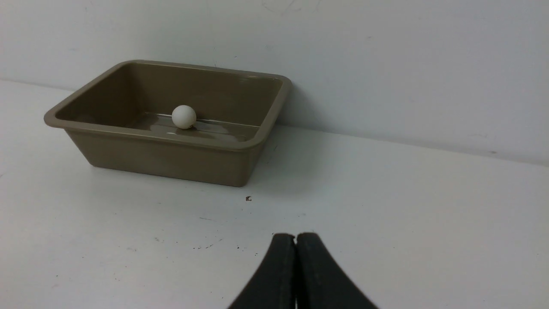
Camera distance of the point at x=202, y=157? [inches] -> roughly 19.9 in
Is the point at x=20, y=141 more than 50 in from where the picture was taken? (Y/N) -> N
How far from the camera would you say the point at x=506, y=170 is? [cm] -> roughly 59.1 cm
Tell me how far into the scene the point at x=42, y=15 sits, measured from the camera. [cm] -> roughly 70.4 cm
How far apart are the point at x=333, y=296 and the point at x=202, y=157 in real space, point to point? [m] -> roughly 0.443 m
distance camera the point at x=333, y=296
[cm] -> roughly 8.0 cm
